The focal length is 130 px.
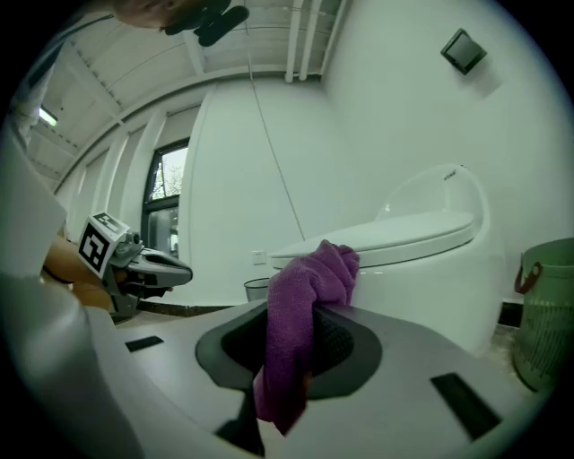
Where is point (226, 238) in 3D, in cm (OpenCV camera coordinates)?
(-45.9, 5.8, 93.2)

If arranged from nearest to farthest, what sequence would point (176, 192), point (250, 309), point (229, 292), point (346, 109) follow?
1. point (250, 309)
2. point (229, 292)
3. point (346, 109)
4. point (176, 192)

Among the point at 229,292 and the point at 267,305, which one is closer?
the point at 267,305

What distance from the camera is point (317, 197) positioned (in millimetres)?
1021

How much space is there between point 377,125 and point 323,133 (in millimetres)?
531

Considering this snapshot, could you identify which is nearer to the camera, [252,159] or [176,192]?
[252,159]

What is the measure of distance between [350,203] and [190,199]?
1307 mm

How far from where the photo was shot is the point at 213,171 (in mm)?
1006

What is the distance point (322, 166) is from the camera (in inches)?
42.20

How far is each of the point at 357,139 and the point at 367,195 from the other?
21.10 inches

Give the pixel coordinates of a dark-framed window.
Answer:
(166, 194)

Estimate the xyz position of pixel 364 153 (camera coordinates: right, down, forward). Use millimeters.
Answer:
(636, -657, 976)

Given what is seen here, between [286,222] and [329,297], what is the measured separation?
0.886 metres

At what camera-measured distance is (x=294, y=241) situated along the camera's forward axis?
3.141 feet

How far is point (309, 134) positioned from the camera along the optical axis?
1.124 m

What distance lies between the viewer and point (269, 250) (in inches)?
36.94

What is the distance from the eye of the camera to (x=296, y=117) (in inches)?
45.53

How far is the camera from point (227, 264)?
0.905 meters
